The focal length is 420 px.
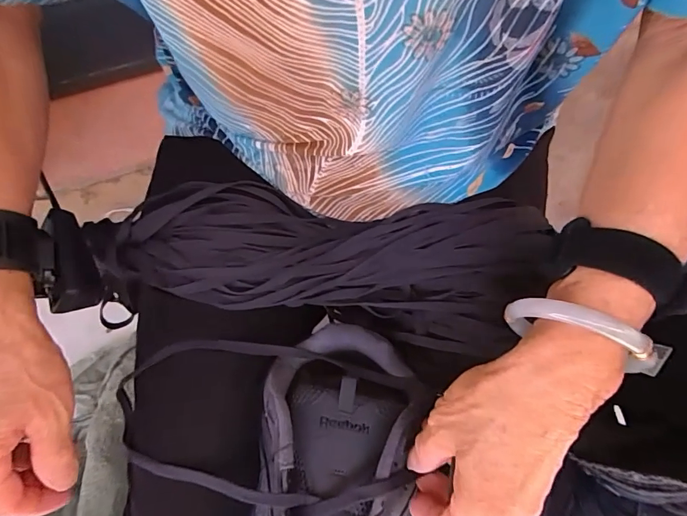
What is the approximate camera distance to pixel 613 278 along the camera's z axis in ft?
0.62

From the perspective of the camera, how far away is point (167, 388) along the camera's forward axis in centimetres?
29.8

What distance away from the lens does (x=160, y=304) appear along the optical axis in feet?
1.15

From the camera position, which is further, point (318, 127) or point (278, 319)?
point (278, 319)

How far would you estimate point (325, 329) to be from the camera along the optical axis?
12.48 inches

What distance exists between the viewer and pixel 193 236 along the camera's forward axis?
0.31 metres

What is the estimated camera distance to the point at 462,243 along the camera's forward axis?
1.048 feet

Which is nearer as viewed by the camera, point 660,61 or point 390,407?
point 660,61

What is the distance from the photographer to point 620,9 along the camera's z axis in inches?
8.05

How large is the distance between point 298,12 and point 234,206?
15.2 cm

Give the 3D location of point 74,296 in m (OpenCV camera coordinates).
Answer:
(-0.182, 0.026, 0.285)

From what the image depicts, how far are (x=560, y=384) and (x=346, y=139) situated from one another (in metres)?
0.20

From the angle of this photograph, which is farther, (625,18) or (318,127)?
(318,127)

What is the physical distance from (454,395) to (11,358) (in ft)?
0.79

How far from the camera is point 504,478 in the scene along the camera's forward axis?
0.20 metres

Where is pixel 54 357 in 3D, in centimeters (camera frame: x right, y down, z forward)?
(-17.1, 5.9, 24.9)

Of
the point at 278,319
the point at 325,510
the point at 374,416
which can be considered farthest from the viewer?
the point at 278,319

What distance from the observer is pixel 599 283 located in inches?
7.53

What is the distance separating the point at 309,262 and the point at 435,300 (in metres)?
0.10

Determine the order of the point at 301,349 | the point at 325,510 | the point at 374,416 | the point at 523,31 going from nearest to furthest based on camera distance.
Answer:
the point at 523,31 → the point at 325,510 → the point at 374,416 → the point at 301,349

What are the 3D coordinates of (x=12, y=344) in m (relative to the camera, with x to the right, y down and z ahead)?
(-0.184, 0.048, 0.234)

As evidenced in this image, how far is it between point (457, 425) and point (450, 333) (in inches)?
4.45

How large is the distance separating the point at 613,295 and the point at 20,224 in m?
0.32
